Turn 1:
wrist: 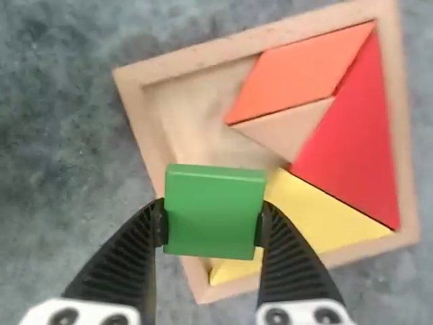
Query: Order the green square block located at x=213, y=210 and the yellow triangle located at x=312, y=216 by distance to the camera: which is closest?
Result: green square block
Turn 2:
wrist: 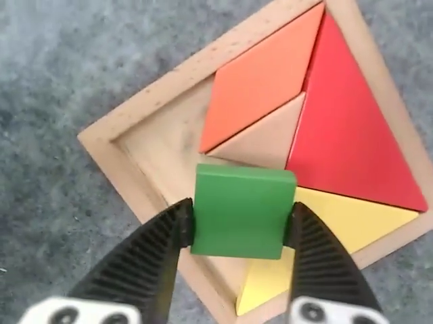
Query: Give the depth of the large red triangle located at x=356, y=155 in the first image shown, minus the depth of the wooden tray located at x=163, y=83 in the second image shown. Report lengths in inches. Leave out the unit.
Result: 0.8
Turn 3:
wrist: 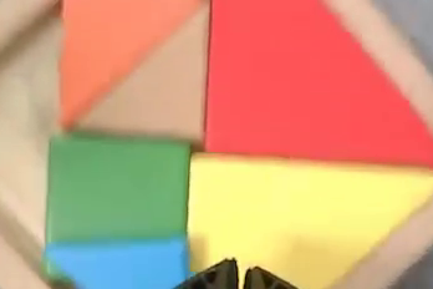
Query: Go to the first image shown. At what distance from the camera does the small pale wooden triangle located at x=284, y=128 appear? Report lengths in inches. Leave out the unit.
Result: 5.5
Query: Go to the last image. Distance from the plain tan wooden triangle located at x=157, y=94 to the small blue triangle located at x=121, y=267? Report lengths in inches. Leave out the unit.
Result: 1.8
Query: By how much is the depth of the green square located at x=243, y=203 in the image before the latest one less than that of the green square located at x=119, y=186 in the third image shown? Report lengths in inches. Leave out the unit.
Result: 1.2
